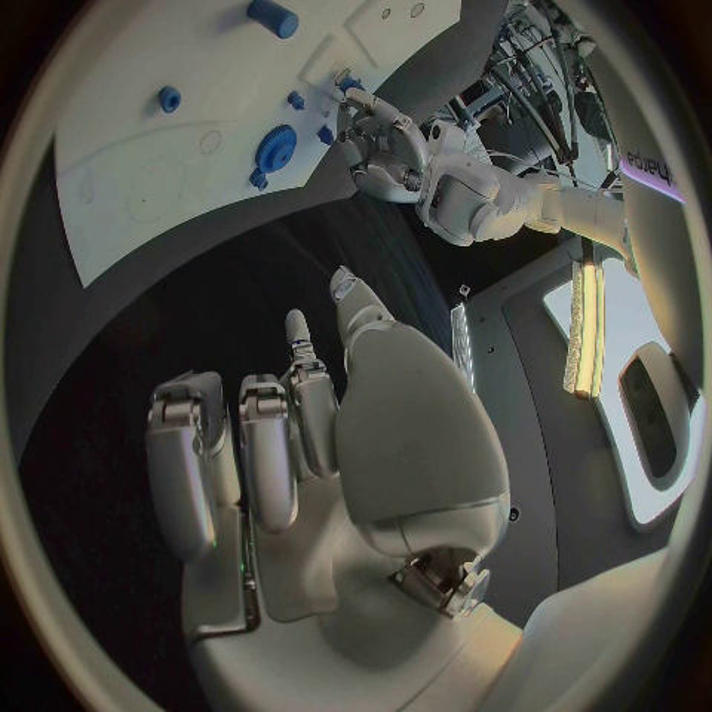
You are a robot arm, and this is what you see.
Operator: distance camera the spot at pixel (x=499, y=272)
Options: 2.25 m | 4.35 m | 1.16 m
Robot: 2.25 m
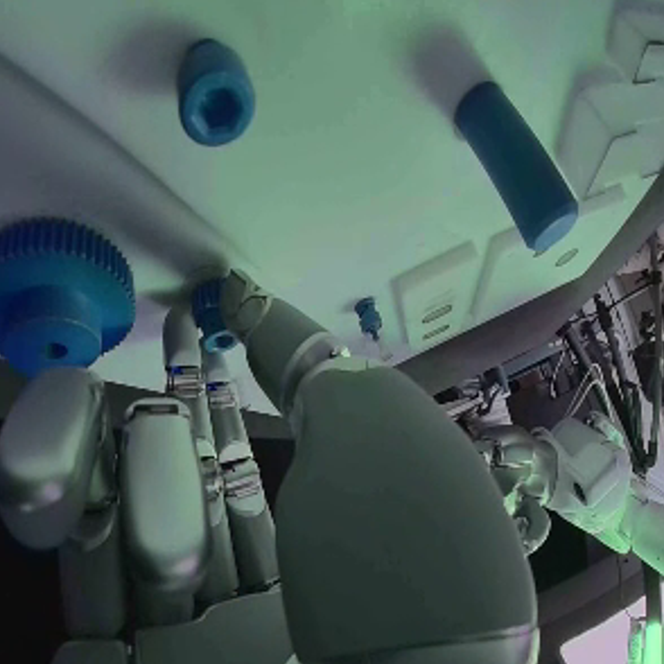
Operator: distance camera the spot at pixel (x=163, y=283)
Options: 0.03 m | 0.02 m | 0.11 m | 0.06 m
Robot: 0.11 m
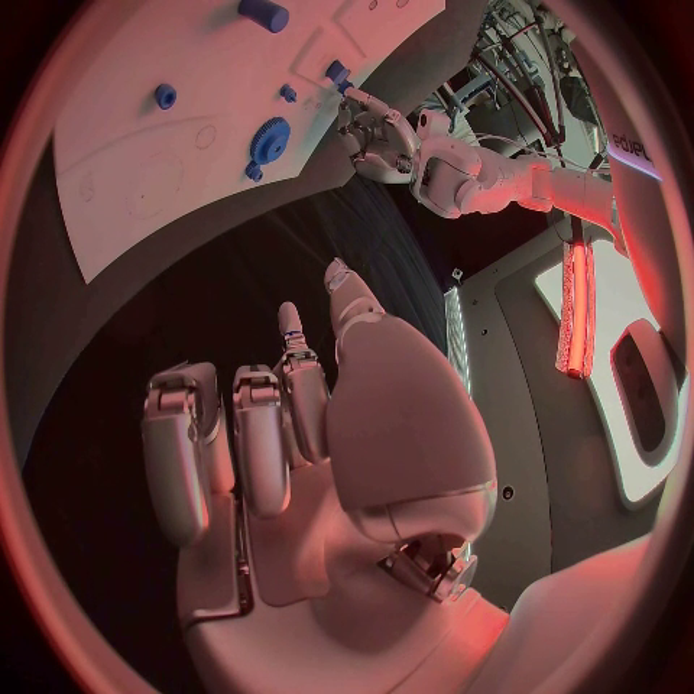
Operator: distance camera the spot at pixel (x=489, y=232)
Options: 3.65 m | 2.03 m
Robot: 2.03 m
